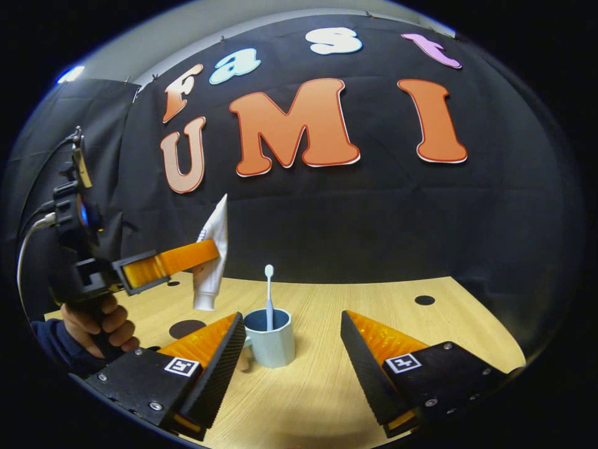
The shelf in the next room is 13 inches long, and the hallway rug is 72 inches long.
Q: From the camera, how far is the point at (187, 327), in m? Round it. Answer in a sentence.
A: The depth is 0.34m.
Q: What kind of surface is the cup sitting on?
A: The cup is sitting on a light wooden table.
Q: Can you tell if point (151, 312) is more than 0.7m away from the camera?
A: no
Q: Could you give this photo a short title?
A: Grippers around a toothbrush cup
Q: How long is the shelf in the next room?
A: The shelf in the next room is 13 inches long.
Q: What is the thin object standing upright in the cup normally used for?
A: Brushing teeth
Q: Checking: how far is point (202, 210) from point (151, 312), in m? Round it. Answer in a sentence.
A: That's roughly 0.44m.
